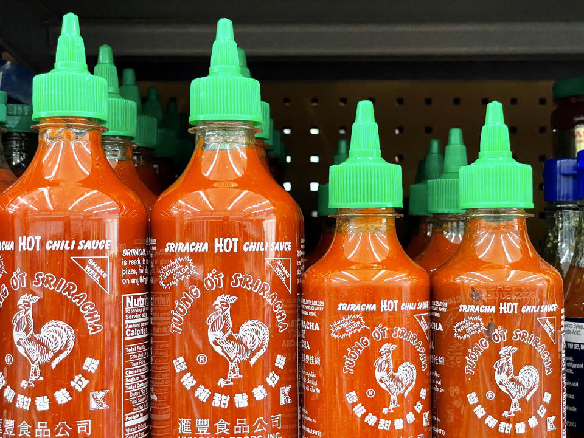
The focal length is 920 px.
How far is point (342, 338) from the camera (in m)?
0.450
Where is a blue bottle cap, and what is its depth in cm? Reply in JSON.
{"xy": [561, 179], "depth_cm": 53.2}
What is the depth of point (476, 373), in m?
0.452
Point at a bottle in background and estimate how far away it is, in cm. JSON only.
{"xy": [444, 206], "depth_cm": 52.5}
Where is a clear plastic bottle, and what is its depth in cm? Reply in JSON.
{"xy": [227, 273], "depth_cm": 44.8}
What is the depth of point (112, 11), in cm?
60.8
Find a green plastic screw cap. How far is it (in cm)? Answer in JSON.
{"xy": [70, 81], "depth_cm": 45.1}
